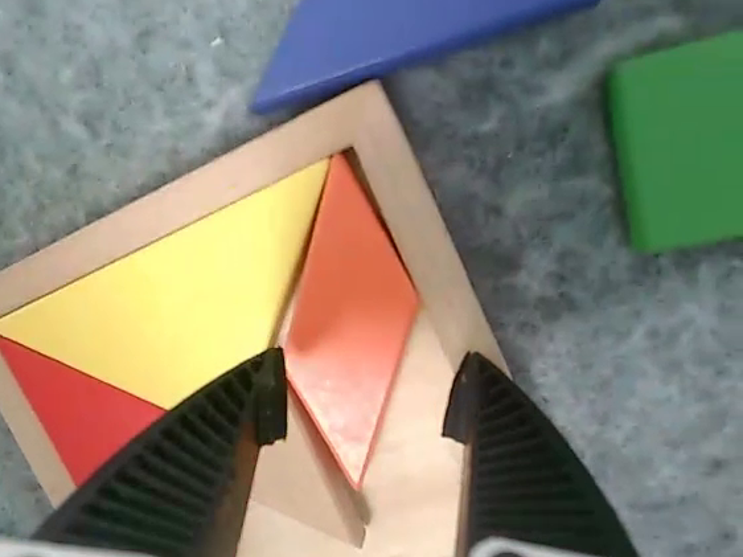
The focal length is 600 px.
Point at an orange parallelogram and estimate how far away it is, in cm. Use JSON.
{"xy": [353, 320], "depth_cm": 14.2}
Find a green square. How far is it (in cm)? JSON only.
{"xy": [685, 136], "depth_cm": 11.2}
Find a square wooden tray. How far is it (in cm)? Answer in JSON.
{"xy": [161, 199], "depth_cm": 14.5}
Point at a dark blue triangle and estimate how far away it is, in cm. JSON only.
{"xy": [413, 8], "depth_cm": 12.2}
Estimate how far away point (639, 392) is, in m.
0.133
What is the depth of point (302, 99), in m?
0.136
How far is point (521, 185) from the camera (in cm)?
13.0
